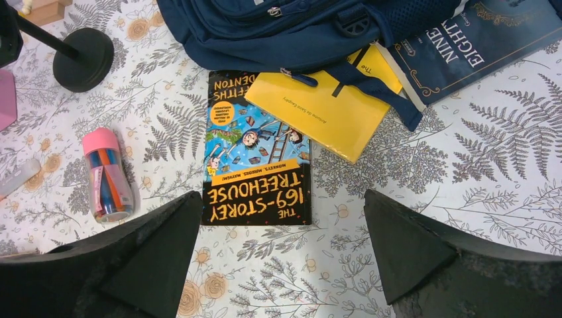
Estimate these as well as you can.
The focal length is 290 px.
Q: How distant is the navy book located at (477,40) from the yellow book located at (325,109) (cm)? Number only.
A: 17.1
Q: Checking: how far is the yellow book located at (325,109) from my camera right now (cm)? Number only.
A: 31.8
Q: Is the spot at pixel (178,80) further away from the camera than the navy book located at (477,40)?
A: Yes
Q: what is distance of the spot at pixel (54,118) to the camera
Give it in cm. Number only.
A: 46.5
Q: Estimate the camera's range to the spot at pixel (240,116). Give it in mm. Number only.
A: 352
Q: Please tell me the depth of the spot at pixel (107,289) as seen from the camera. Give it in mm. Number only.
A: 71
